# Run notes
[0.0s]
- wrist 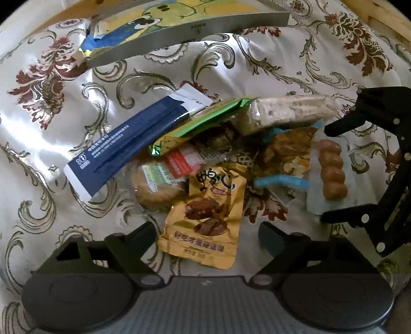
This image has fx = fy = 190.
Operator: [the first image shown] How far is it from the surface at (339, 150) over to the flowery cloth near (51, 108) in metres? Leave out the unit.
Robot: 0.369
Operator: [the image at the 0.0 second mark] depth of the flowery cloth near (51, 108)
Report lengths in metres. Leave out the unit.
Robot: 0.188
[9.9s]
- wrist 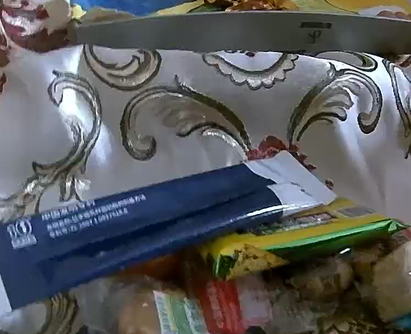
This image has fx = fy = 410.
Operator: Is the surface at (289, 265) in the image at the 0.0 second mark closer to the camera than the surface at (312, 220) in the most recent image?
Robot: Yes.
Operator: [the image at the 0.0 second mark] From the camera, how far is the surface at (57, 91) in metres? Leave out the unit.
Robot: 0.179
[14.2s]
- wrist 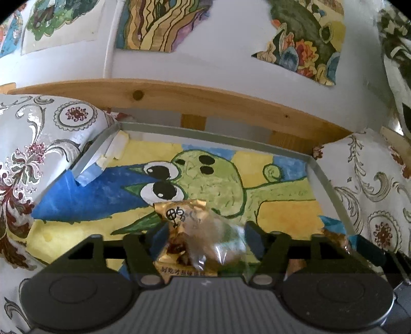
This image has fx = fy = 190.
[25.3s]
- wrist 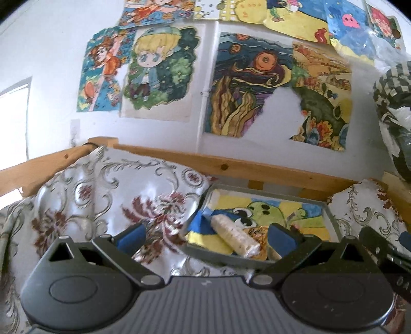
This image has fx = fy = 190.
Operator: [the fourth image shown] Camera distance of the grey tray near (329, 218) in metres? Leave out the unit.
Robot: 0.444
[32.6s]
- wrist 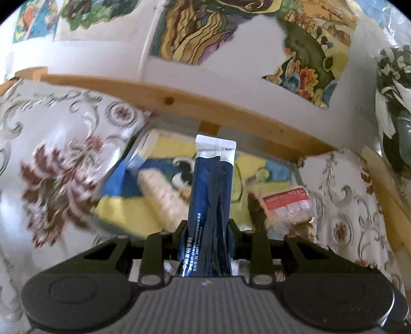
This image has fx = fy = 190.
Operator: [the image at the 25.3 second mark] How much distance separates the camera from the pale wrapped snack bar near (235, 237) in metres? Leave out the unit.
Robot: 0.364
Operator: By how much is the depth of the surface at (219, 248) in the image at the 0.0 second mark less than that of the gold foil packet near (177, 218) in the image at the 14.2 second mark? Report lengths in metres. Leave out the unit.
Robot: 0.039
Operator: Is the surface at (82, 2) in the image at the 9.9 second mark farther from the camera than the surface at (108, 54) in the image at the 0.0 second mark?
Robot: Yes.
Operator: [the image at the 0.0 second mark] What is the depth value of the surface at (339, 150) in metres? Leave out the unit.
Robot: 0.167
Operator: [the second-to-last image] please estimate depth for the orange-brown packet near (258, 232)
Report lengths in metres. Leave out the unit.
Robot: 0.407
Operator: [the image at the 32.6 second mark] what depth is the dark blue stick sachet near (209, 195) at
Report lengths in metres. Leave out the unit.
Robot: 0.148
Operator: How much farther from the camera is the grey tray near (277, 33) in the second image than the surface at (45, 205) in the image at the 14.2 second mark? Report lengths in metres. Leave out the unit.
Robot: 0.138
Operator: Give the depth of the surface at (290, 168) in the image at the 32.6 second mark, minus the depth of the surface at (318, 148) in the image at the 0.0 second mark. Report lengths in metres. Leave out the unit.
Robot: 0.268
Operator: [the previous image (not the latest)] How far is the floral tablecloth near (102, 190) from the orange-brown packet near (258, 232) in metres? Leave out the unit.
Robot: 0.351
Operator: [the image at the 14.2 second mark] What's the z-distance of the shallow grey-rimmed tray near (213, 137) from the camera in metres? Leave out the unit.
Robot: 0.311
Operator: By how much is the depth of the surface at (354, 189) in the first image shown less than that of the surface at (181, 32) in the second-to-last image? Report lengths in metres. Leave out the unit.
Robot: 0.367
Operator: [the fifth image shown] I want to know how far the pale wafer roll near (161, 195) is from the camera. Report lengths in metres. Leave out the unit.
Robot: 0.265
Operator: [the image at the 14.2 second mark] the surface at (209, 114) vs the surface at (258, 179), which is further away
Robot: surface at (209, 114)
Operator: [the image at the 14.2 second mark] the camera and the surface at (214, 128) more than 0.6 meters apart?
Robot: No.
